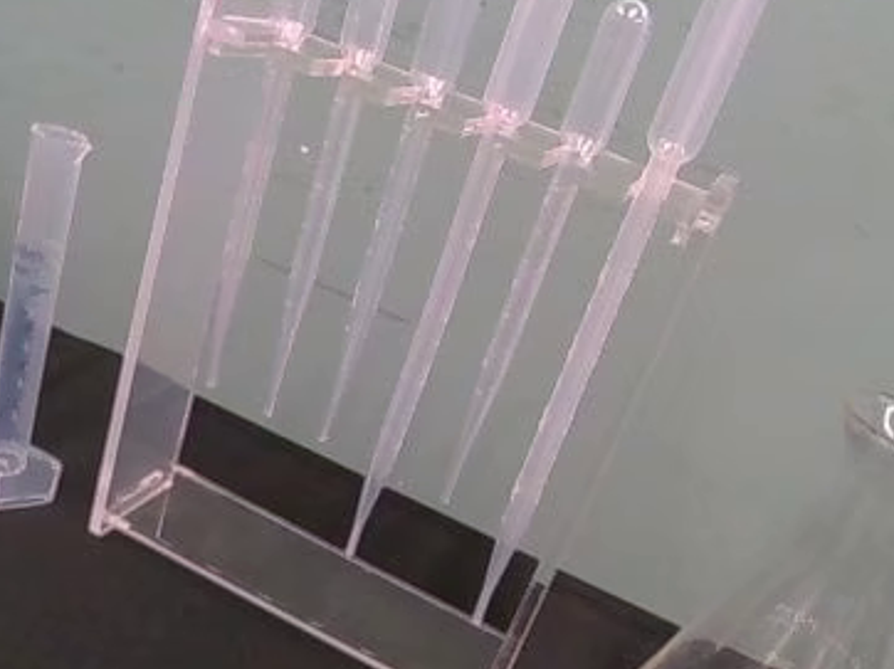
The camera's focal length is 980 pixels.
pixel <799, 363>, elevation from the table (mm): 54
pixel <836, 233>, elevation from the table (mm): 136
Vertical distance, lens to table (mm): 227
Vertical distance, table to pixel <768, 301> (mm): 82
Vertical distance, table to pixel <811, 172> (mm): 163
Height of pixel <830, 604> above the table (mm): 102
